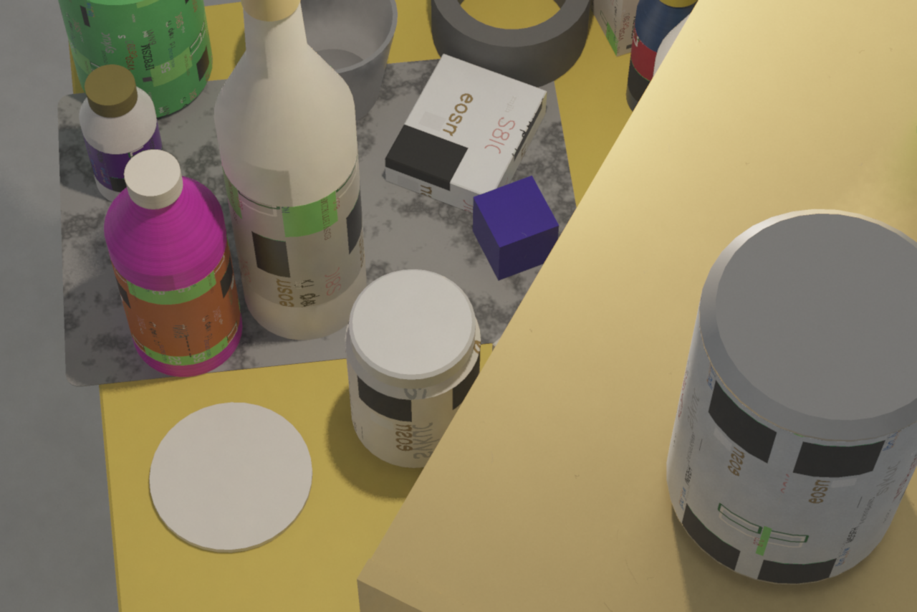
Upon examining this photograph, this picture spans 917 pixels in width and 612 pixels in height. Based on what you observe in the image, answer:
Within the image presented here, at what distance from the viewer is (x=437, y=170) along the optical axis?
1.290 meters

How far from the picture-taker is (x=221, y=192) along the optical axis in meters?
1.313

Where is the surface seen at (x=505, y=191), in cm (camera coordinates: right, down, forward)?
(2.9, -7.0, 126.6)

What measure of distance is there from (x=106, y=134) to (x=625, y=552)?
0.671 meters

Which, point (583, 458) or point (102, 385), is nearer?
point (583, 458)

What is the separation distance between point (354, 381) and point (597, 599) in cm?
52.1

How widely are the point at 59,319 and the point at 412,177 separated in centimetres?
83.4

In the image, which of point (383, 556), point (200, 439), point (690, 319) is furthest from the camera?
point (200, 439)

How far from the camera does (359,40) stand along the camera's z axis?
1.351 meters

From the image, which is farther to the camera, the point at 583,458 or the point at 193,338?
the point at 193,338

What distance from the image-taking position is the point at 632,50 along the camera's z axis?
1303 millimetres

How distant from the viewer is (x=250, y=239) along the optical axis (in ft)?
3.854

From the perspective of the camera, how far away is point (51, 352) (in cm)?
202.4

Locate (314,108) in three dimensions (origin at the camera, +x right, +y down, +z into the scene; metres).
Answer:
(-0.075, -0.103, 1.084)

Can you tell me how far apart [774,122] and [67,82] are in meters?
1.550

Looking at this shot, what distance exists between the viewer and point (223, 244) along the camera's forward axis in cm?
116.4

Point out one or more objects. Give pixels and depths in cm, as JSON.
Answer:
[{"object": "jar", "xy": [410, 362], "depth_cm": 112.5}, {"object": "cube", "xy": [514, 227], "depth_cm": 125.3}]

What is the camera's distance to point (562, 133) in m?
1.336
